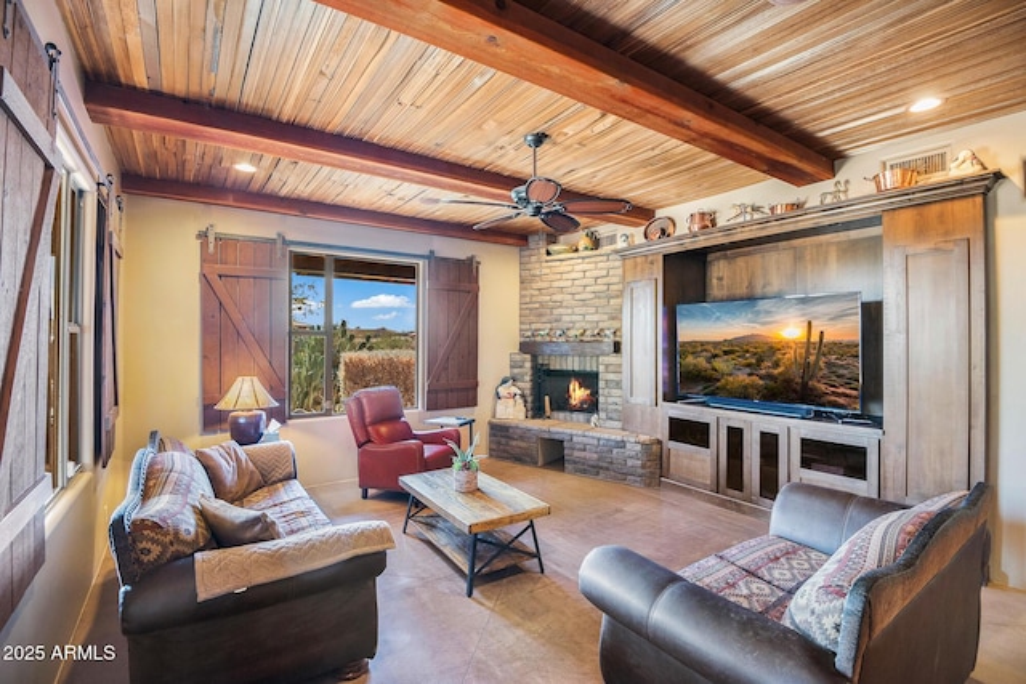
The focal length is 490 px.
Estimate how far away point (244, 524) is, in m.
2.010
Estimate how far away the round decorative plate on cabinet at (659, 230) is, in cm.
493.4
